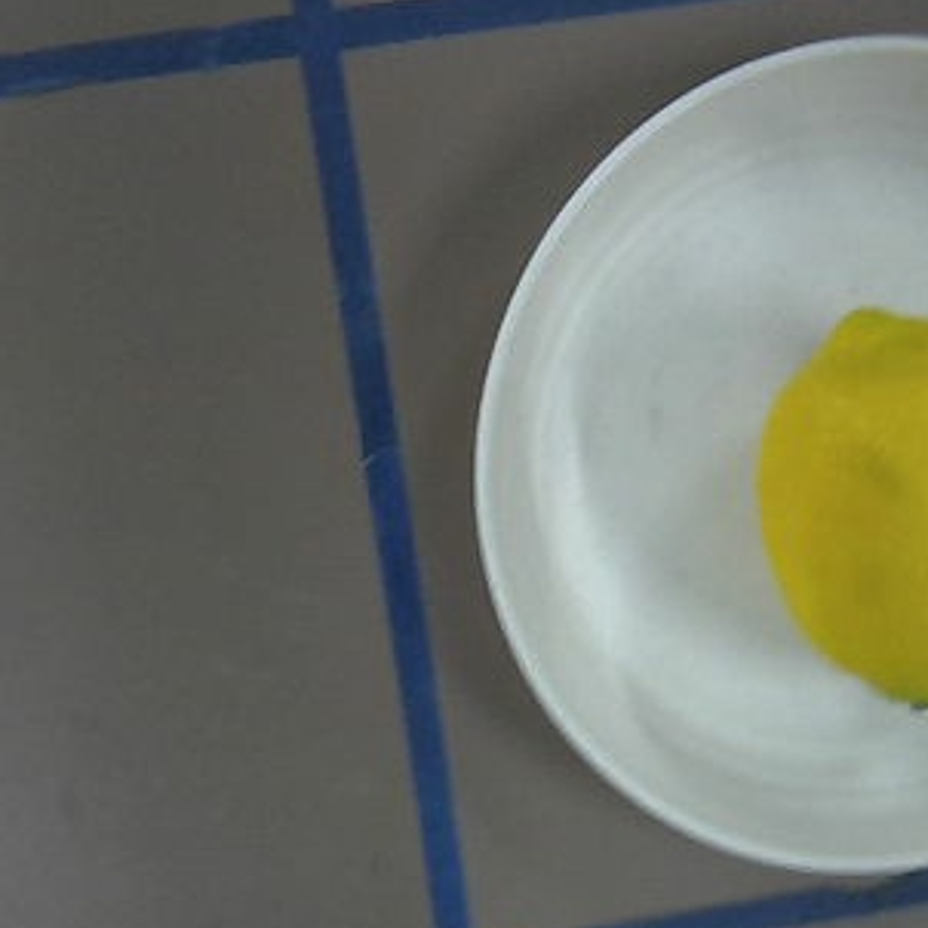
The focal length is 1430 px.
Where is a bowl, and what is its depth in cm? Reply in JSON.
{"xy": [904, 176], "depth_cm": 35.7}
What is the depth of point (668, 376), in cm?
36.1
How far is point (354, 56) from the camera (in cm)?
34.9
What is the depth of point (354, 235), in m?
0.35
